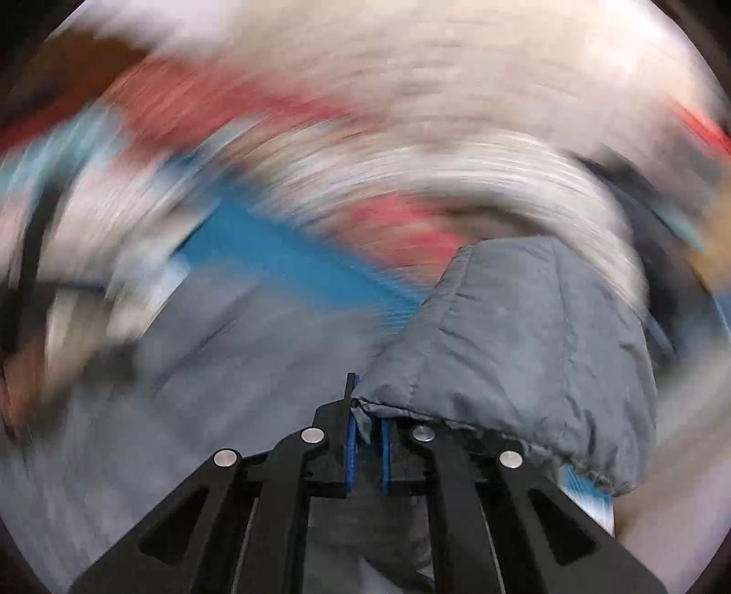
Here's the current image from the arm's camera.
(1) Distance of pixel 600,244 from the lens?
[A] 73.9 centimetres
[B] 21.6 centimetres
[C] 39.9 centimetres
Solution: C
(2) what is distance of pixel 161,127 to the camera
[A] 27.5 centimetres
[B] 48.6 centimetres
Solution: B
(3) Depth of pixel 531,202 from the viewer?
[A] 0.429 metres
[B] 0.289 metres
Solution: A
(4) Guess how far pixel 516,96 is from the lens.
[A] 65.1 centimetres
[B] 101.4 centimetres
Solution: A
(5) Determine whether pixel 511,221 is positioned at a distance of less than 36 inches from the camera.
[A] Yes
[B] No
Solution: A
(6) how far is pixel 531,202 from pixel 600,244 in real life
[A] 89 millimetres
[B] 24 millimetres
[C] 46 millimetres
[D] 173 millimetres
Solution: D
